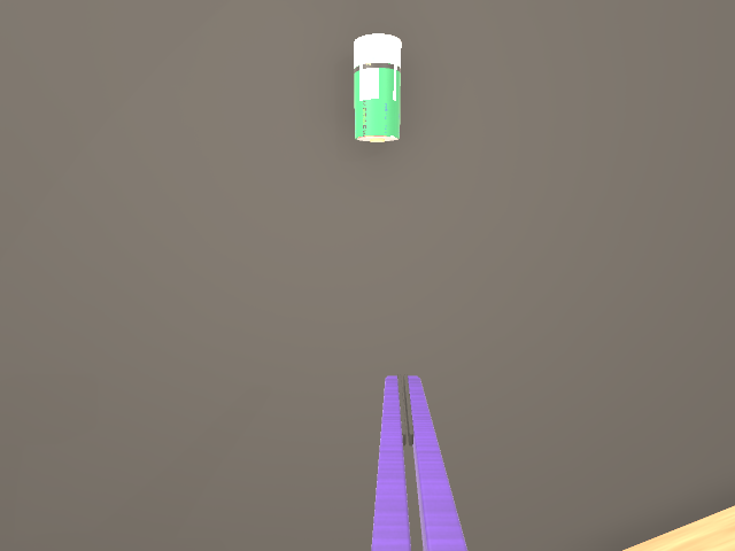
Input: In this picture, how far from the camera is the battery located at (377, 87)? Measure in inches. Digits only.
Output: 7.7
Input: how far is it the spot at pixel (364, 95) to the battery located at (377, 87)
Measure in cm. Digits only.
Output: 0.8
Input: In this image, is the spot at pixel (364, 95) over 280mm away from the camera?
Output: Nope.
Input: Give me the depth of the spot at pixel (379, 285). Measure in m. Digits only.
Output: 0.249
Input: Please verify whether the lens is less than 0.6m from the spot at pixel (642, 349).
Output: Yep.
